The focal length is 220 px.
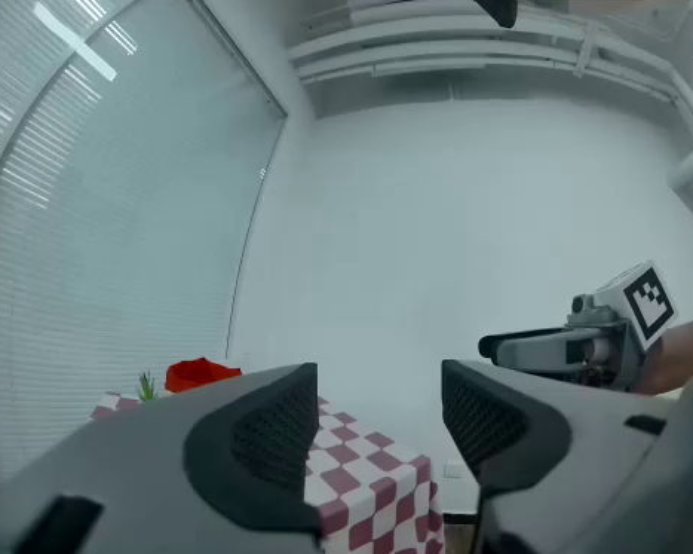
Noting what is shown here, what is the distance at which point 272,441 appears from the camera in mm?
65

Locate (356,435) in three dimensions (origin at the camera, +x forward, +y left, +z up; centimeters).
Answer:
(63.5, -1.8, -49.9)

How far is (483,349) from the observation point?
21.5 centimetres

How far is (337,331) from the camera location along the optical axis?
1183 mm

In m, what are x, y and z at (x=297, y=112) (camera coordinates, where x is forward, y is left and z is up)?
(1.416, 0.403, 1.203)

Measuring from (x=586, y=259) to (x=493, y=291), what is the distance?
0.558 m

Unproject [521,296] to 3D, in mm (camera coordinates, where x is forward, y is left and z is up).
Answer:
(853, -807, -107)

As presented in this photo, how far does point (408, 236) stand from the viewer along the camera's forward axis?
3.710 ft

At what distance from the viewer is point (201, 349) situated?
0.977 m

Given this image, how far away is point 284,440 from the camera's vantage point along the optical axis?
7.1 cm

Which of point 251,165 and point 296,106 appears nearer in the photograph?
point 251,165

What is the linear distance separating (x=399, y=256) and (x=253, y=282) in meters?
0.825

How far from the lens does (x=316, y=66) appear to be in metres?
1.238

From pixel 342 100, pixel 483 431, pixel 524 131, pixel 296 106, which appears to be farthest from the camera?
pixel 342 100

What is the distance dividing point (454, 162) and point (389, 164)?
15.84 inches

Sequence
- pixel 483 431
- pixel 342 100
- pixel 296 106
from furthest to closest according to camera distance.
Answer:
pixel 342 100
pixel 296 106
pixel 483 431

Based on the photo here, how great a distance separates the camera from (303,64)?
1.256 metres

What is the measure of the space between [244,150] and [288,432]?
139.5 centimetres

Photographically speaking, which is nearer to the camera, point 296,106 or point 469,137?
point 469,137

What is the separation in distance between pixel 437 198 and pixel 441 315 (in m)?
0.635

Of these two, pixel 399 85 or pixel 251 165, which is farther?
pixel 399 85

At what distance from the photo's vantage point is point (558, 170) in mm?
858

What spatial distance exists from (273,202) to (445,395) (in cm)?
144.2
